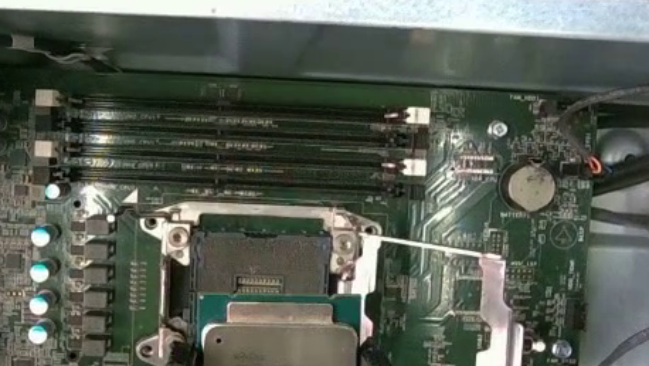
(1) If a scanner swept across the photo starting from its left edge, which would it reach first, the round silver coin battery at x=529, y=186 or the square silver-framed socket?
Solution: the square silver-framed socket
(2) If the items were numbered upward starting from the bottom of the picture, which of the square silver-framed socket or the round silver coin battery at x=529, y=186 gets the larger number?
Solution: the round silver coin battery
(3) Gust hitting the round silver coin battery at x=529, y=186 on its centre-facing side: would it move right or left in the photo?
Solution: right
